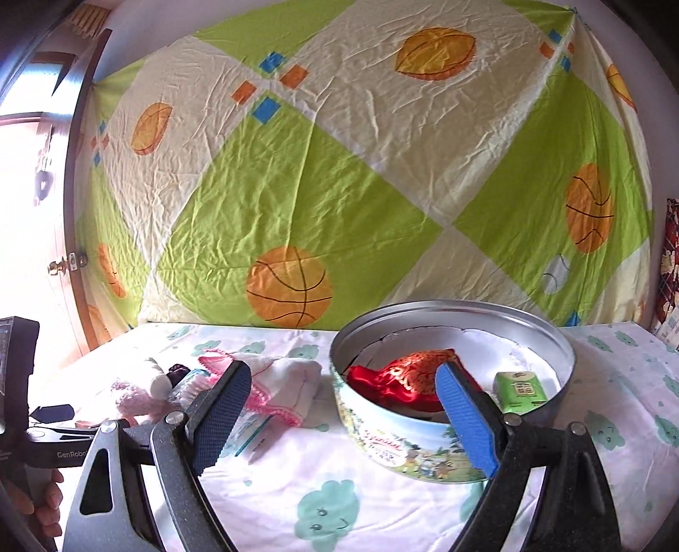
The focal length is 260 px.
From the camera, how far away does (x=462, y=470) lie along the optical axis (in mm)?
142

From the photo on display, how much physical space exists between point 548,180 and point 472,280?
0.23 metres

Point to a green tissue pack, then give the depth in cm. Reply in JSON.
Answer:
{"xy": [520, 391], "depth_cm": 19.1}

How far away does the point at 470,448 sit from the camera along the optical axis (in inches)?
2.77

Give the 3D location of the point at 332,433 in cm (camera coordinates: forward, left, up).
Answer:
(22.5, 1.0, -13.5)

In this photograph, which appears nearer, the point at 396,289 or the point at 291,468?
the point at 291,468

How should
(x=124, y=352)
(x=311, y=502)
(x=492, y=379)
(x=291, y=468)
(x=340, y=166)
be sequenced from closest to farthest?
(x=311, y=502), (x=291, y=468), (x=492, y=379), (x=340, y=166), (x=124, y=352)

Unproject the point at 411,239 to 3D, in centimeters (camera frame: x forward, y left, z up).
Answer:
(36.1, -10.0, 7.6)

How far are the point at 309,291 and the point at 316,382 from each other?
16.3 centimetres

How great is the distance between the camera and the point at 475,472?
0.14 m

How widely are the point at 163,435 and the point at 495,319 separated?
395 millimetres

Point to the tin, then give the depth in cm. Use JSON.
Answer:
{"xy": [423, 438], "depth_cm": 14.6}

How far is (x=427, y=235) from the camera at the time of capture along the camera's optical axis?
35.6cm

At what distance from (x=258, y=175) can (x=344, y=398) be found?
0.33 m

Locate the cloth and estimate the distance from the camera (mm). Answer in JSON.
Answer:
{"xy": [287, 381], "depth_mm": 262}

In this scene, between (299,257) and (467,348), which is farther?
(299,257)

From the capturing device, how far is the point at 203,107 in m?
0.33

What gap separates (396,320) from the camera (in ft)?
1.23

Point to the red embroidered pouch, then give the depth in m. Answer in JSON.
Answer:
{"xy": [408, 378], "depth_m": 0.198}

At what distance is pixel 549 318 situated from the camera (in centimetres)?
35.7

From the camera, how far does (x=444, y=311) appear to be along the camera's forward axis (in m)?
0.38
